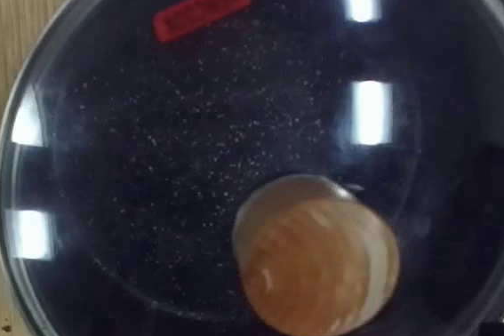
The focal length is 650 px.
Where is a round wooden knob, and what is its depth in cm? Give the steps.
Location: (318, 267)
Edge pixels: (241, 207), (378, 312)
Size in the image = √((378 − 241)² + (312 − 207)²) = 173 px
Real size ≈ 4.1 cm
Distance = focal length × real size ÷ size in the image = 650 × 4.1 ÷ 173 = 15.4 cm
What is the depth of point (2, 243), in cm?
18.9
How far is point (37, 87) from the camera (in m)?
0.174
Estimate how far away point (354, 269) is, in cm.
14.0
